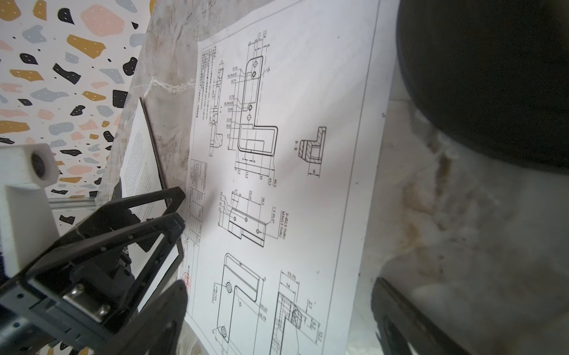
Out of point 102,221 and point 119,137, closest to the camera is point 102,221.
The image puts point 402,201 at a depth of 8.8 centimetres.
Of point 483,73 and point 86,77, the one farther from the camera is point 86,77.
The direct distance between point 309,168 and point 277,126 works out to 3.9 centimetres.
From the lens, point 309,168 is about 12.1 centimetres away.
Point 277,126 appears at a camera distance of 13.9 centimetres.
